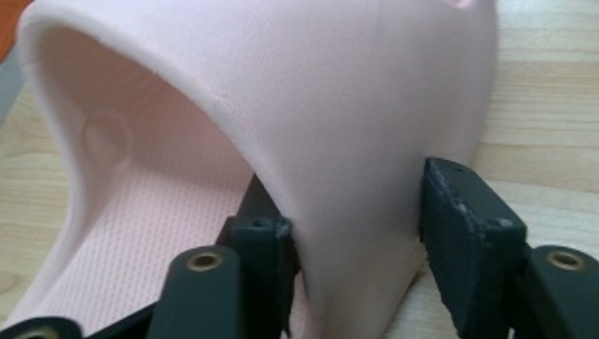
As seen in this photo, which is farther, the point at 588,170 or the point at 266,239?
the point at 588,170

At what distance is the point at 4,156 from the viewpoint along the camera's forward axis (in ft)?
0.621

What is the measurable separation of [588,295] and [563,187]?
3.07 inches

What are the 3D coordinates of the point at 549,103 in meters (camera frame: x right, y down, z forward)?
(0.084, -0.022, 0.135)

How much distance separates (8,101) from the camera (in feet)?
0.654

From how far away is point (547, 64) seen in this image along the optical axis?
5.52 inches

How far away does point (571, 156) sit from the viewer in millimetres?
126

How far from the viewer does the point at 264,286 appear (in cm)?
7.3

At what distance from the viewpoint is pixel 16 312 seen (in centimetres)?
15.0

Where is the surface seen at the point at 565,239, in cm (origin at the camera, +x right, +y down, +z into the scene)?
(7.8, 2.1, 11.8)

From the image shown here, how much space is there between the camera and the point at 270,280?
0.236 feet

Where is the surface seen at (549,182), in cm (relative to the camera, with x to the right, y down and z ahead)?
(7.8, 0.4, 12.5)

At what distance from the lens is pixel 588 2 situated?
145mm

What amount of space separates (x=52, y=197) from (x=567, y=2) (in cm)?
21.2

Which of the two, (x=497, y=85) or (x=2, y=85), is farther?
(x=2, y=85)

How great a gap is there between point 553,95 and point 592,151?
23 mm

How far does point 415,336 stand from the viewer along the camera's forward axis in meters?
0.119

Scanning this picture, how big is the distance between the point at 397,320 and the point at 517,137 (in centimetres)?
7.1

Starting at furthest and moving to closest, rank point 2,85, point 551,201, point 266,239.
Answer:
point 2,85
point 551,201
point 266,239

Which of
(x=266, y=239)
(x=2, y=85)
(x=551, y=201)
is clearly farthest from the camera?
(x=2, y=85)

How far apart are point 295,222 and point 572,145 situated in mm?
104
